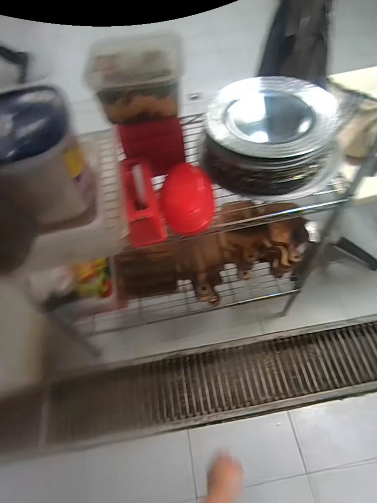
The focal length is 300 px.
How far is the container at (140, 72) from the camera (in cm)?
70.8
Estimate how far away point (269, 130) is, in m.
0.718
